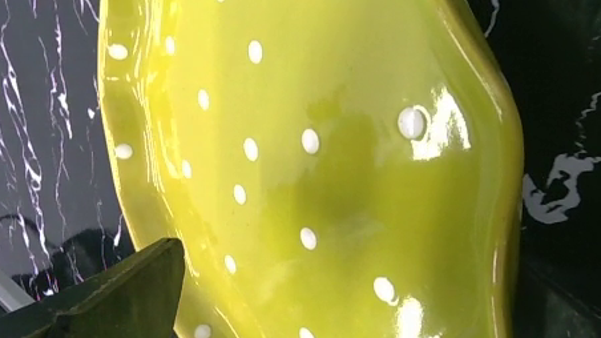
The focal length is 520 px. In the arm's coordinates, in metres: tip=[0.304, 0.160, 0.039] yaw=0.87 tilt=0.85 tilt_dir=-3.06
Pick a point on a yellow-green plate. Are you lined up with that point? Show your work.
Yellow-green plate: at (311, 124)
Where the gripper would land, going straight down: (353, 239)
Error right in the picture ≈ -0.016 m
Error up in the picture ≈ 0.034 m
Picture right, in the arm's axes = (cos(yaw), sin(yaw)) = (cos(0.87), sin(0.87)) = (0.645, 0.764)
Picture up, in the arm's axes = (-sin(yaw), cos(yaw)) = (-0.764, 0.645)
Move = error right × picture right + error up × picture up = -0.016 × (0.645, 0.764) + 0.034 × (-0.764, 0.645) = (-0.036, 0.010) m
New position = tip + move = (0.304, 0.160) + (-0.036, 0.010) = (0.268, 0.170) m
Distance to move = √((-0.036)² + 0.010²) = 0.037 m
Lined up (within 0.02 m)? 0.037 ≥ 0.02, so no
